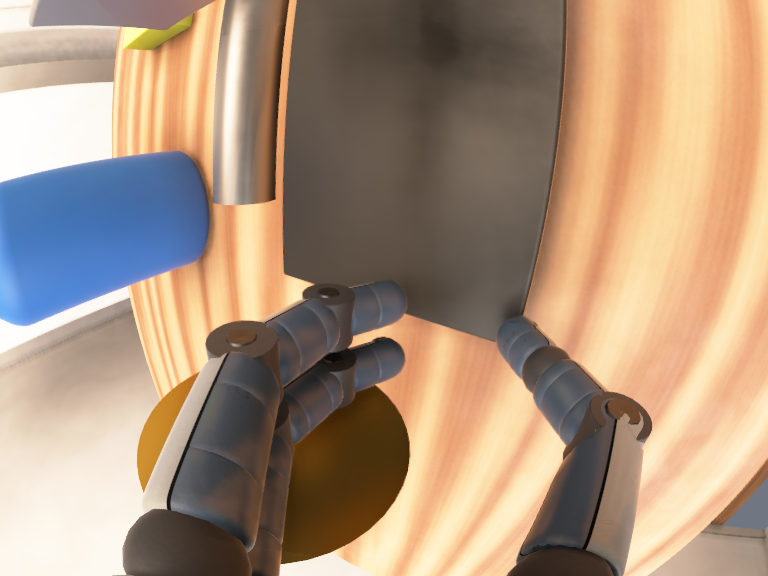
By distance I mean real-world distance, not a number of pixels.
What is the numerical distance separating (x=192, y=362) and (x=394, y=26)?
0.39m

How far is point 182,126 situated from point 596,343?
1.099 ft

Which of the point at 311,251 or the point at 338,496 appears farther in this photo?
the point at 311,251

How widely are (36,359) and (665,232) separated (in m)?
2.77

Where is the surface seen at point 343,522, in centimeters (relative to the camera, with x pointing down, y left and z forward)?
(6.6, 1.1, 8.1)

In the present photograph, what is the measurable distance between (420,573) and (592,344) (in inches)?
12.77

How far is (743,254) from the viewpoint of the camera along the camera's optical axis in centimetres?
9.0

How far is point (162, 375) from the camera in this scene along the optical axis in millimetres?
444

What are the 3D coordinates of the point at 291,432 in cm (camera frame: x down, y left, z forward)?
(4.0, 2.6, 8.7)

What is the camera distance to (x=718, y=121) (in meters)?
0.08

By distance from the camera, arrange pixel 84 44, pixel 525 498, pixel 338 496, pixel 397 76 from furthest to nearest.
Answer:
pixel 84 44 → pixel 525 498 → pixel 397 76 → pixel 338 496

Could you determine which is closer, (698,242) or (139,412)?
(698,242)

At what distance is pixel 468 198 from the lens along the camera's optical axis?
0.13m

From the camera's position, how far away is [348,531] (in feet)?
0.26

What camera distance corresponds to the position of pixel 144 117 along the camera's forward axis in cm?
27.0

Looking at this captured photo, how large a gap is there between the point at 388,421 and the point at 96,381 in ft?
6.93

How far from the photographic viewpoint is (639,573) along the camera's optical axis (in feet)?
0.50

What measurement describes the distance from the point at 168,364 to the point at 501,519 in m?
0.45

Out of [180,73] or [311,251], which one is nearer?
[311,251]

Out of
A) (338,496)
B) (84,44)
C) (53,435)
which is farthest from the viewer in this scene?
(53,435)

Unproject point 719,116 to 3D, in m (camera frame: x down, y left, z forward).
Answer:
(-0.070, -0.138, 0.079)

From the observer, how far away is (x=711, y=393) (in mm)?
110

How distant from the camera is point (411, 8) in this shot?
0.11 meters
